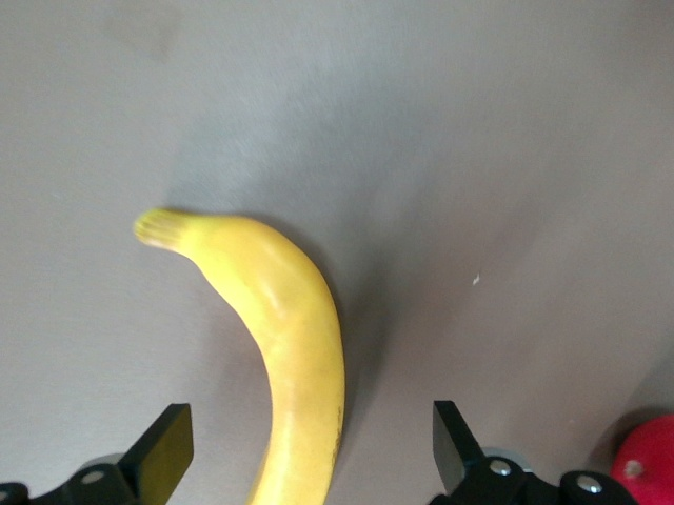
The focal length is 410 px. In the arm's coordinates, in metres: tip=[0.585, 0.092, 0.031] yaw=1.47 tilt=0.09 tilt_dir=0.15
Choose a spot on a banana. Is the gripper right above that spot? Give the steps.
Banana: at (258, 270)
Where the gripper would land: (315, 403)
Error right in the picture ≈ -0.022 m
Error up in the picture ≈ 0.056 m
Picture right, in the arm's axes = (cos(yaw), sin(yaw)) = (cos(1.47), sin(1.47)) = (0.101, 0.995)
Picture up, in the arm's axes = (-sin(yaw), cos(yaw)) = (-0.995, 0.101)
Move = error right * picture right + error up * picture up = -0.022 * (0.101, 0.995) + 0.056 * (-0.995, 0.101) = (-0.058, -0.016) m
New position = tip + move = (0.585, 0.092) + (-0.058, -0.016) = (0.527, 0.076) m
Length of the move = sqrt((-0.058)^2 + (-0.016)^2) = 0.060 m
Lined up (within 0.02 m)? 0.060 >= 0.02, so no
